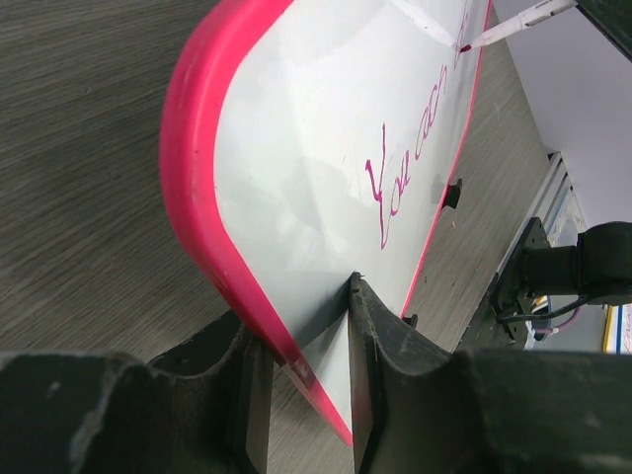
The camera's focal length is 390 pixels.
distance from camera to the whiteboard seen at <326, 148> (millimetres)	106
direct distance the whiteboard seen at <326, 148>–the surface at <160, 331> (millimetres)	158
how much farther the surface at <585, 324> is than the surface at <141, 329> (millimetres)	465
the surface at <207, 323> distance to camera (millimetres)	230
